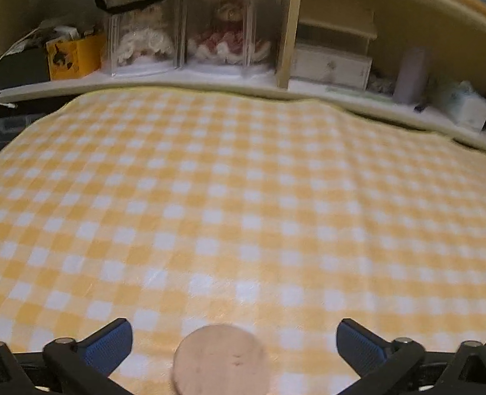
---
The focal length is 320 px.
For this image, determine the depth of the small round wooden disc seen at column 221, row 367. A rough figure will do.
about 19 cm
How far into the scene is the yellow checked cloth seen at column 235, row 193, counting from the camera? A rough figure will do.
about 35 cm
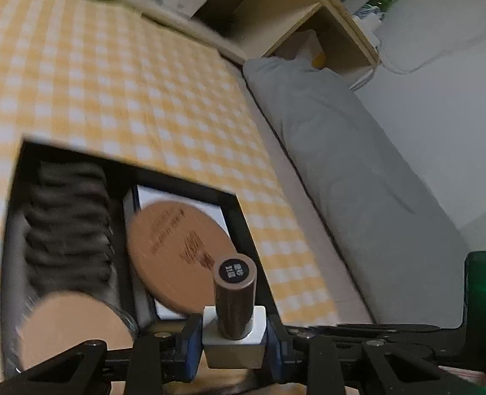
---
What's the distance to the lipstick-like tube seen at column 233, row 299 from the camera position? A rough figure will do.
about 10 cm
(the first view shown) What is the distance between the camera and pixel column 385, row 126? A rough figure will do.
about 53 cm
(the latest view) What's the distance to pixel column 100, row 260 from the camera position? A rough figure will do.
about 19 cm
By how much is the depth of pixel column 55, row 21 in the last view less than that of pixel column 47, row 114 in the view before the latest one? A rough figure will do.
23 cm
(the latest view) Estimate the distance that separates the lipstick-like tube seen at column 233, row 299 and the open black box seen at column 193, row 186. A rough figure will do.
about 18 cm
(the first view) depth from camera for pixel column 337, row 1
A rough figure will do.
about 55 cm
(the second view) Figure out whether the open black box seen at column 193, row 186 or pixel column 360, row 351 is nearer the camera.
pixel column 360, row 351
